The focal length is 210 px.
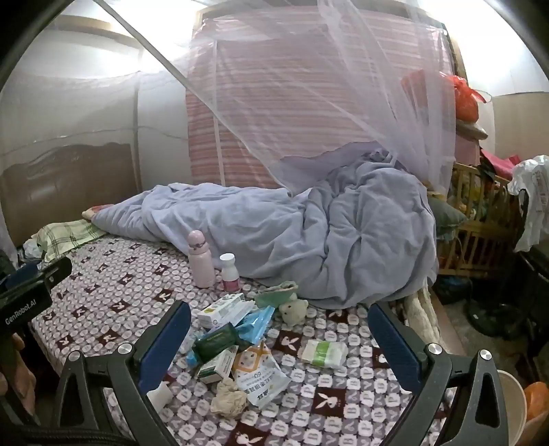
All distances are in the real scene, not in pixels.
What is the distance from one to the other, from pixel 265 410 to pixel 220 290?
1.175 feet

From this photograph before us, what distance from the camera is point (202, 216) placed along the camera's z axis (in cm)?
70.3

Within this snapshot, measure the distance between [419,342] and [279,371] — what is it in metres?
0.272

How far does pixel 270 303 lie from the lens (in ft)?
1.395

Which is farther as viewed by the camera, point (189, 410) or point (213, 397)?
point (213, 397)

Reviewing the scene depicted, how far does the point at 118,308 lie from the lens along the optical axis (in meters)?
0.418

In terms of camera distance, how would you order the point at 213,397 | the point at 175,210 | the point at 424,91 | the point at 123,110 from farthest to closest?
the point at 123,110, the point at 175,210, the point at 424,91, the point at 213,397

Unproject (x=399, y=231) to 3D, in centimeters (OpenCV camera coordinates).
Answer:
(25.5, -2.3, 38.6)

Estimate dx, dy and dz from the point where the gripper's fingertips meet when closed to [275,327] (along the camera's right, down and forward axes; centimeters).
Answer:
(-0.2, 14.0, 28.8)

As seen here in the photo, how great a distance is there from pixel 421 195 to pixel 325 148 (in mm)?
290

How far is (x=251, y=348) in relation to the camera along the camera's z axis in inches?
12.90

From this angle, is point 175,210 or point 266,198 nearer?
point 266,198

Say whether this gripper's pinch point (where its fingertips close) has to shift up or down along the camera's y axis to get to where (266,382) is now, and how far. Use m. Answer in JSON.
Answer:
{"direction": "down", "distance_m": 0.178}

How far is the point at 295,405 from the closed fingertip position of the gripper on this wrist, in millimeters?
234

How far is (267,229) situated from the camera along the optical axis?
0.530 metres

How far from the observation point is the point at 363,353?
329 mm

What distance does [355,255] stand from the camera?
42.6 cm

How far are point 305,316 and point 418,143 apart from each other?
0.506m

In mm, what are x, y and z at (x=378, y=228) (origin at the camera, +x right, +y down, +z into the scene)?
(215, -30, 407)

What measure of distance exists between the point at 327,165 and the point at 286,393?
0.580m

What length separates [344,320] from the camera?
412mm

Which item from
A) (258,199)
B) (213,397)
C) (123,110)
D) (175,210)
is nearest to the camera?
(213,397)

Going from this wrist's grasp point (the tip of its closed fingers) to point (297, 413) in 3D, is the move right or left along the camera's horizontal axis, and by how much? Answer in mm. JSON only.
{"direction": "right", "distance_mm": 29}

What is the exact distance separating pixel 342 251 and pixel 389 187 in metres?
0.193

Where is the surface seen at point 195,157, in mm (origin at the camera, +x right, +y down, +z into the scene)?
(-683, -714, 1592)

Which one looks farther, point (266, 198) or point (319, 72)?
point (266, 198)

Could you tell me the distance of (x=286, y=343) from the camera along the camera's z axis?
37.3 cm
